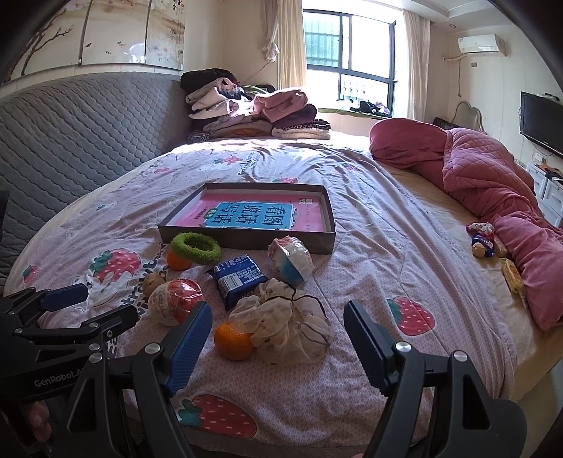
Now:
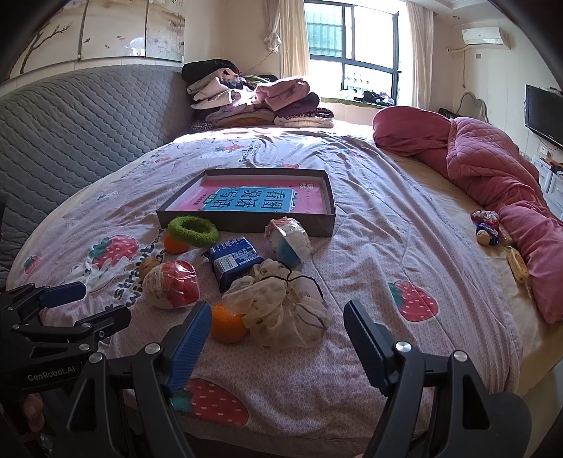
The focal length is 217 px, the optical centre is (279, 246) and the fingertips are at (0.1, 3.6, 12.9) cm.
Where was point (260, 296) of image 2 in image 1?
[267, 316]
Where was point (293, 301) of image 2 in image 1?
[297, 319]
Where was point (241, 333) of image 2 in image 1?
[249, 351]
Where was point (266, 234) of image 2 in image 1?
[270, 253]
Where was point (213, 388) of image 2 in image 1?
[222, 403]
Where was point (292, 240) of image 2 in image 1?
[295, 259]
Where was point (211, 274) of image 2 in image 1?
[215, 292]
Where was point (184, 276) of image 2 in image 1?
[191, 295]
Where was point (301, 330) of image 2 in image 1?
[306, 347]
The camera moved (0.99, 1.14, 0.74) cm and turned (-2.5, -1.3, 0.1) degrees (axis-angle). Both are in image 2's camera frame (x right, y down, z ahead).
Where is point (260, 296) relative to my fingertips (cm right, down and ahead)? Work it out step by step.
Match in image 1: (267, 316)
Lens distortion: small
With the camera's turn undone = (267, 316) rotated by (2.5, 1.3, -0.1) degrees = (272, 306)
Parallax in x = 272 - 260 = 12 px
Pixels from centre = 272 - 279 = -7 px
Depth = (focal length * move right - pixels from centre * move ahead) / parallax = (217 * 0.99 - (-7) * 0.74) / 12 = (214.83 - (-5.18)) / 12 = 220.01 / 12 = 18.3 cm
Right of the camera = (x - centre x) * depth / focal length = (260 - 279) * 18.3 / 217 = -1.6 cm
Down from the camera = (y - centre y) * depth / focal length = (296 - 246) * 18.3 / 217 = 4.2 cm
Offset = (right, down, depth) - fingertips = (-1.6, 4.2, 18.3) - (0.1, 3.6, 12.9) = (-1.7, 0.6, 5.4) cm
Would closing now pinch that exact spot? no
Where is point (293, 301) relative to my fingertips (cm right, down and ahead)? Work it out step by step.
Match in image 1: (297, 319)
Lens distortion: small
With the camera's turn undone = (297, 319) rotated by (2.5, 1.3, -0.1) degrees = (302, 309)
Parallax in x = 302 - 293 = 9 px, too small to triangulate
Depth ~ 18.7 cm
Right of the camera = (x - centre x) * depth / focal length = (293 - 279) * 18.7 / 217 = 1.2 cm
Down from the camera = (y - centre y) * depth / focal length = (301 - 246) * 18.7 / 217 = 4.7 cm
Offset = (right, down, depth) - fingertips = (1.2, 4.7, 18.7) - (0.1, 3.6, 12.9) = (1.1, 1.1, 5.8) cm
Would closing now pinch that exact spot? no
